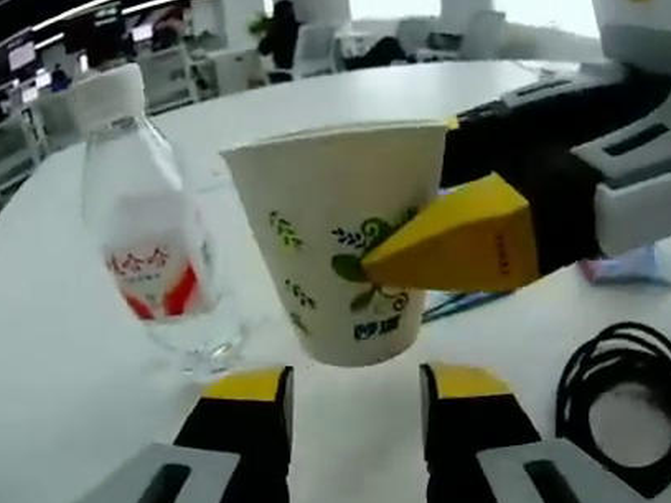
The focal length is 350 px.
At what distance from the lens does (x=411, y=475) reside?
5.67 inches

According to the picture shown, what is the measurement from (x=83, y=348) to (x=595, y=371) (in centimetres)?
35.9

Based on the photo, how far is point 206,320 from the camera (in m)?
0.167

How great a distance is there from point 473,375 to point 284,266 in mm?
69

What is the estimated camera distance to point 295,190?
0.094 metres

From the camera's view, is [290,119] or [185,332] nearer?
[185,332]

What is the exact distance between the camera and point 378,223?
98 millimetres

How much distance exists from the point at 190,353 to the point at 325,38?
2782 mm

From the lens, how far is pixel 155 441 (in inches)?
6.39

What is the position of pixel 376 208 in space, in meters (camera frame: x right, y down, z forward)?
(0.011, -0.012, 0.096)

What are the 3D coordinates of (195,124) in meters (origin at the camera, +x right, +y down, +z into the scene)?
(-0.304, -0.266, 0.673)

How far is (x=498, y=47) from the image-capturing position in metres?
1.628

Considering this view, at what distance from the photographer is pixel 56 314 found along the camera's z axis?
0.804 ft

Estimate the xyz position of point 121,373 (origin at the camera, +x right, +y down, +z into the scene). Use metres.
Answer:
(-0.148, 0.088, 0.200)

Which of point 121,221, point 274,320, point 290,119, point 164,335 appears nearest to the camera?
point 121,221

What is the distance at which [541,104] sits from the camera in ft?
0.365

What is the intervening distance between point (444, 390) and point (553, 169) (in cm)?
6.8

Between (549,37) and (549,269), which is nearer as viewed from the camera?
(549,269)

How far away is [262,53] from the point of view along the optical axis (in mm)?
2581

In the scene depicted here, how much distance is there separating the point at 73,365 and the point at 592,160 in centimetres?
31.9

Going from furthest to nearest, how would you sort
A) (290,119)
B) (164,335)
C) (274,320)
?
(290,119) > (274,320) > (164,335)

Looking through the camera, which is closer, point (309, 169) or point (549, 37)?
point (309, 169)

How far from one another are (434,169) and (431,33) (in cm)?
278.0
